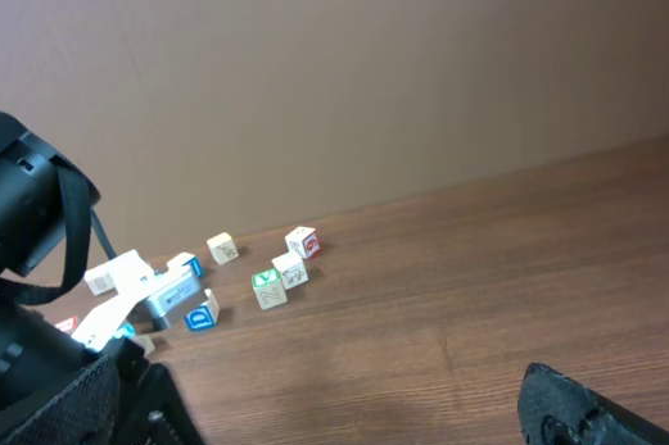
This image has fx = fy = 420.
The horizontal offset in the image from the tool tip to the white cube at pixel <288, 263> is 38 millimetres to the left.
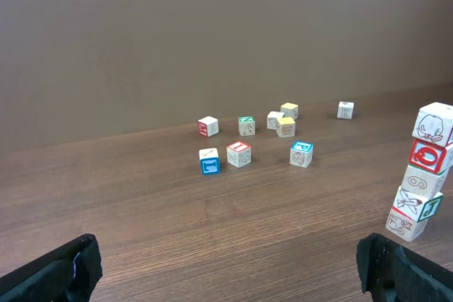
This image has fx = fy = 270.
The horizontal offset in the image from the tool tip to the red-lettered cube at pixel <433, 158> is 189 millimetres to the right.
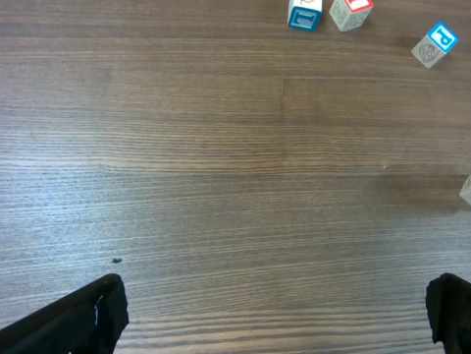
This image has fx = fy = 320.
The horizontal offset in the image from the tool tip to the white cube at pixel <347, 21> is 70 millimetres to the right.
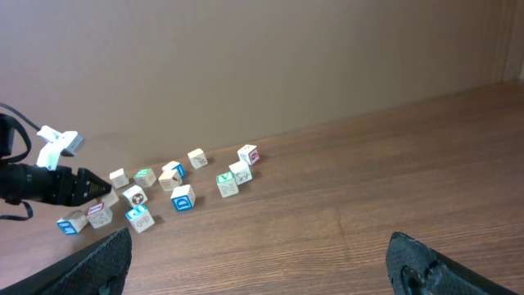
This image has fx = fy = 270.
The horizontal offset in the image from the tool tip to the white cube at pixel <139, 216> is 193 millimetres to the left.
